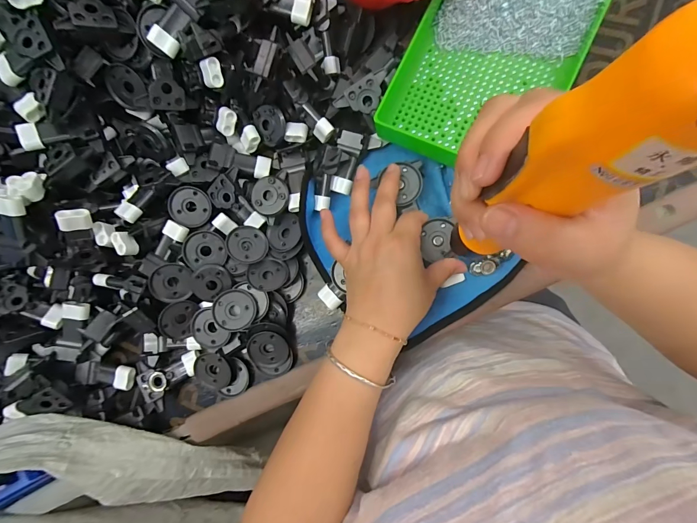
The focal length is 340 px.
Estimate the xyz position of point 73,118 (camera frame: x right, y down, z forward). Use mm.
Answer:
(-256, -133, 321)

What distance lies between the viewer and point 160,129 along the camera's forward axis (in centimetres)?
35.8

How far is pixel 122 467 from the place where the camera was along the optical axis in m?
0.348

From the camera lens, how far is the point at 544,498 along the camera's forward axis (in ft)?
0.609

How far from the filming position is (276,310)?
1.184 ft

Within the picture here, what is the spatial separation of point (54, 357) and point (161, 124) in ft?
0.880

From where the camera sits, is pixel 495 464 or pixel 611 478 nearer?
pixel 611 478

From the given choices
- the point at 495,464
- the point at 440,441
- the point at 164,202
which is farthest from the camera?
the point at 164,202

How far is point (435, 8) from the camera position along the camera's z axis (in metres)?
0.344

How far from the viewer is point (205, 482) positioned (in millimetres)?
431

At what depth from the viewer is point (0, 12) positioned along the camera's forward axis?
31.4cm

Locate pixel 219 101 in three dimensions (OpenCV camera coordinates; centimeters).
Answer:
(-13.3, -16.5, 35.6)

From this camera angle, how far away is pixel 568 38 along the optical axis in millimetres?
323

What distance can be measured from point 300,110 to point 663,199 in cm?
35.0

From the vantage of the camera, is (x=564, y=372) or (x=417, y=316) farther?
(x=564, y=372)

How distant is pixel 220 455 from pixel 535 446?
0.350 meters

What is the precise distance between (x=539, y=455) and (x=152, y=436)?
0.371 meters

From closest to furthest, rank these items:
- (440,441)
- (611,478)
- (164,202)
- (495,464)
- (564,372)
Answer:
(611,478)
(495,464)
(440,441)
(564,372)
(164,202)

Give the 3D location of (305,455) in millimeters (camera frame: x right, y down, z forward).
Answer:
(-33, 145, 258)

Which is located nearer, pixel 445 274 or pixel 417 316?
pixel 417 316

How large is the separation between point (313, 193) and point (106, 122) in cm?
24.0

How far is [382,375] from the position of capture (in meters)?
0.269

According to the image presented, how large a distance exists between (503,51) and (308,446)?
393mm
